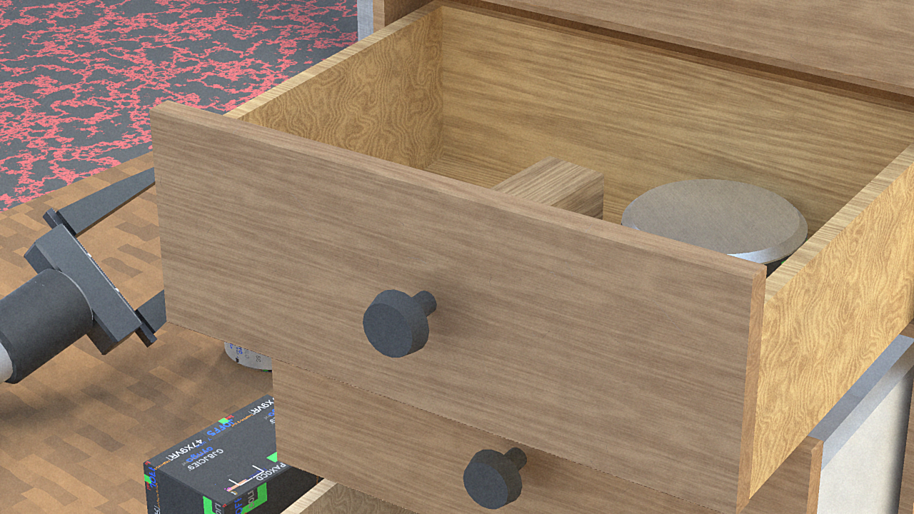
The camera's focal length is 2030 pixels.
<question>How much more distant from the viewpoint is point (413,143) than point (330,335) in cm? Round it.</question>
<answer>18 cm, approximately.</answer>
<question>Compute the norm of the vector from point (895,375) to point (11,273). In cm, please. Round it.</question>
<answer>Looks like 97 cm.</answer>
<question>depth of point (176,179)
In cm, please. Round it.</question>
<answer>That's 88 cm.</answer>
<question>How much distance lies between point (413,143) and point (330,335), point to point in cm? Round it.</question>
<answer>Roughly 20 cm.</answer>
<question>Determine whether point (895,375) is located at a distance greater than 40 cm from the camera. (Y/N)</question>
<answer>Y</answer>
<question>What's the depth to point (572,445) in cm? Round it.</question>
<answer>81 cm.</answer>
